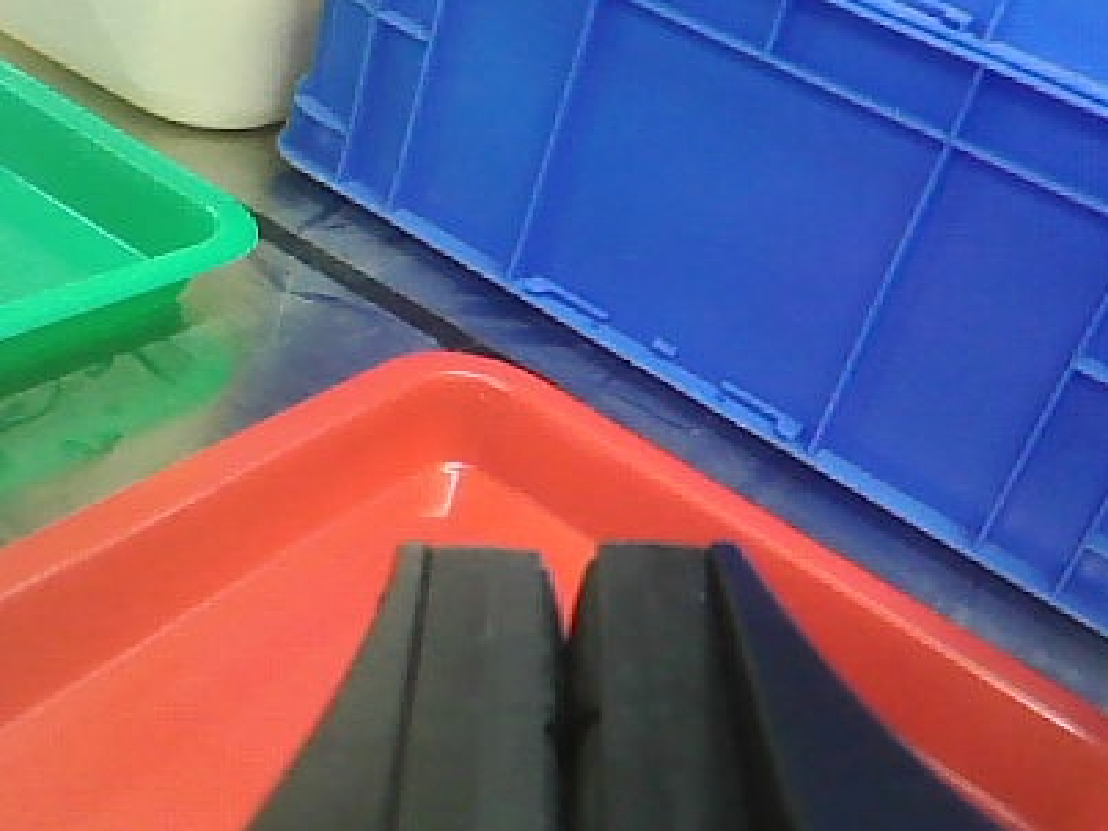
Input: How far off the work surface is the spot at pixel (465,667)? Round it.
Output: 7 in
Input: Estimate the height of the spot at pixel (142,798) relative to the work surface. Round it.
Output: 0 in
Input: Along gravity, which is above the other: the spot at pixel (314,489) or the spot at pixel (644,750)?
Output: the spot at pixel (644,750)
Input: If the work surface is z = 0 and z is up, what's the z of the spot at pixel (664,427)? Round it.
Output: 0 in
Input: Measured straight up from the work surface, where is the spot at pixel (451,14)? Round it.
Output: 4 in
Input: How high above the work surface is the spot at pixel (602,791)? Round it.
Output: 8 in
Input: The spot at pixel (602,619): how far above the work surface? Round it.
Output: 7 in
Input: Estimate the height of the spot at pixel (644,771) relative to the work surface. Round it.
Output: 8 in
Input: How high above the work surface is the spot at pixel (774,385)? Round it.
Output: 1 in
